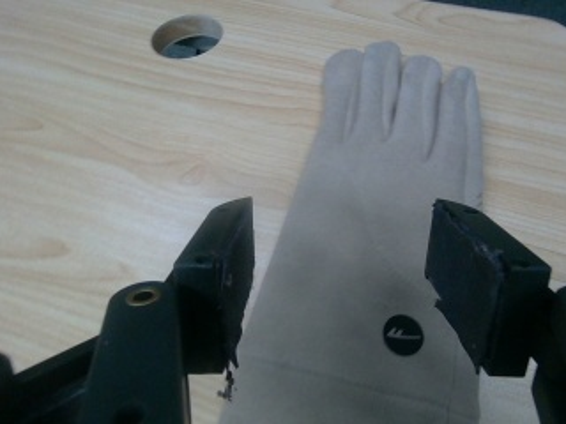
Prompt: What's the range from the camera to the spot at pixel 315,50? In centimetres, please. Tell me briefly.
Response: Its depth is about 25.1 cm.

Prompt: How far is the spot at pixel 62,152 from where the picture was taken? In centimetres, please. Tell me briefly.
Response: Estimated at 22.2 cm.

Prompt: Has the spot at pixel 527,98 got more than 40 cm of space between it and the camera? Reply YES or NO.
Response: NO

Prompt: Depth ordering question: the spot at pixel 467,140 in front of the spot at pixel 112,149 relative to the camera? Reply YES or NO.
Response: YES

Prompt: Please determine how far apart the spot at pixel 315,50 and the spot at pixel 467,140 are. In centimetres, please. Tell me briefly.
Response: 11.9 cm or so.

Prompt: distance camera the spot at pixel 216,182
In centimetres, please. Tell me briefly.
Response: Maybe 20.1 cm.

